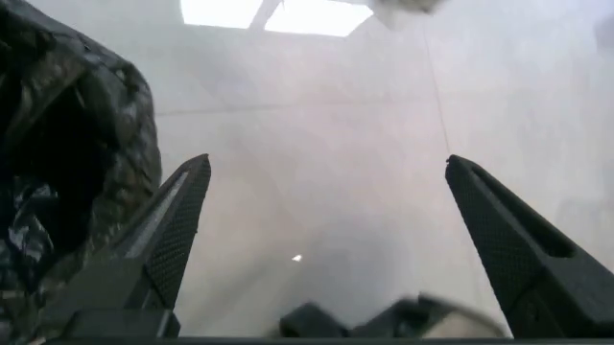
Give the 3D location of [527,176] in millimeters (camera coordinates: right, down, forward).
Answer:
(532, 9, 741)

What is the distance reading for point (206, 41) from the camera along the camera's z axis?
48.9cm

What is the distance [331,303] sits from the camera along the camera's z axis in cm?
49.9

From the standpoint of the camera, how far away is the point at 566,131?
2.745ft

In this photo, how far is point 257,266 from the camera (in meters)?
0.46

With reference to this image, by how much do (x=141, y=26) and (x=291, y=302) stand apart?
467 mm

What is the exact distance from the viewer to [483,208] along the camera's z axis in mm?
136

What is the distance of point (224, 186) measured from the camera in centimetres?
46.4

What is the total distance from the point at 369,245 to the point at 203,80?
15.14 inches

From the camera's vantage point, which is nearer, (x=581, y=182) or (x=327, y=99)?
(x=327, y=99)

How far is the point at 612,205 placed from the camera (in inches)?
34.49

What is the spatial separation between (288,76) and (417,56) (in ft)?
1.01

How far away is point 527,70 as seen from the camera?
0.81 metres

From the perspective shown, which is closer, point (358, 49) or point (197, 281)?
point (197, 281)

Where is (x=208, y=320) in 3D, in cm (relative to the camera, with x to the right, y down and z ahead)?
(-13.2, 20.3, 42.7)

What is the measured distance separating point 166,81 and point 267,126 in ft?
0.53

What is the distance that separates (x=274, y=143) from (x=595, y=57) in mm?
1095

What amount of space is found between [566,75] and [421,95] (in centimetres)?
56.9

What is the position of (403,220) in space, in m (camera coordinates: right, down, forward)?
(0.182, 0.088, 0.578)

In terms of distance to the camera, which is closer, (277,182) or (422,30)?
(277,182)

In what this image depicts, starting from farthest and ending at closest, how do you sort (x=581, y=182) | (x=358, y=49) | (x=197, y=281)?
1. (x=581, y=182)
2. (x=358, y=49)
3. (x=197, y=281)

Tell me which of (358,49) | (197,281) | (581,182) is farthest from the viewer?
(581,182)

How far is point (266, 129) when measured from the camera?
0.50 metres
